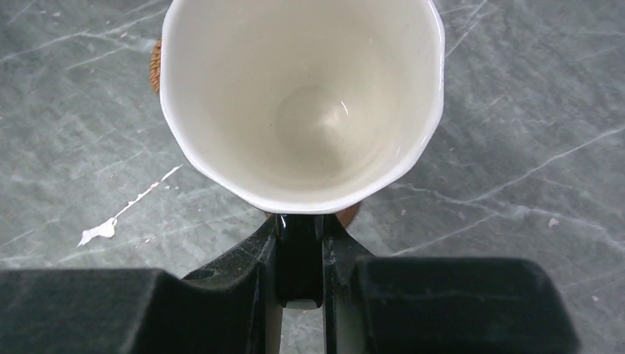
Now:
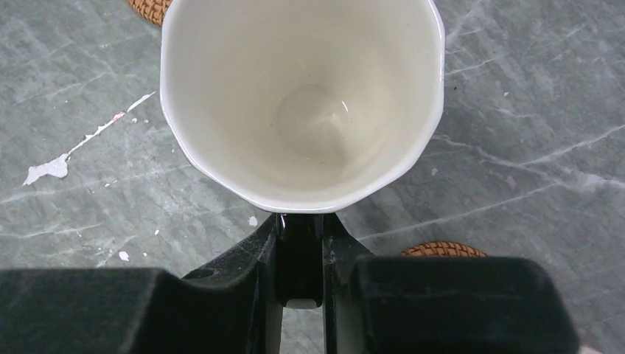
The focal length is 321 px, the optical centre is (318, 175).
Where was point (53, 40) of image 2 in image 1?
[100, 128]
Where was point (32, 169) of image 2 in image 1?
[85, 232]
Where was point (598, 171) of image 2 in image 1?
[524, 203]
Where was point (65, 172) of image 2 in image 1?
[113, 232]
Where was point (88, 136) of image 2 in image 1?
[130, 202]
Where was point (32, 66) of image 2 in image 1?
[83, 150]
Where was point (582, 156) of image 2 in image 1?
[511, 192]
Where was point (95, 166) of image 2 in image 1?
[137, 226]
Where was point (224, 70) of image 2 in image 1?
moved
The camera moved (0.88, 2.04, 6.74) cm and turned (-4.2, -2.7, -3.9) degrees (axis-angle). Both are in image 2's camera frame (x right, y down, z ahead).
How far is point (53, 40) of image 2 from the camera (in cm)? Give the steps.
Same point in image 1: (100, 128)
Lens distortion: small
With the camera's turn undone = (100, 128) rotated by (4.2, 2.7, 3.9) degrees = (123, 91)
Parallax in x = 123 - 53 = 70 px
Pixels from centre = 123 - 318 = -195 px
Depth = (focal length * move right - pixels from centre * move ahead) / parallax = (321 * 0.88 - (-195) * 6.74) / 70 = (282.48 - (-1314.3)) / 70 = 1596.78 / 70 = 22.8 cm
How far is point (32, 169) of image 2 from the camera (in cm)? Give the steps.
Same point in image 1: (85, 232)
Lens distortion: small
With the camera's turn undone = (85, 232) rotated by (4.2, 2.7, 3.9) degrees = (107, 192)
Parallax in x = 107 - 32 = 75 px
Pixels from centre = 107 - 318 = -211 px
Depth = (focal length * move right - pixels from centre * move ahead) / parallax = (321 * 0.88 - (-211) * 6.74) / 75 = (282.48 - (-1422.14)) / 75 = 1704.62 / 75 = 22.7 cm
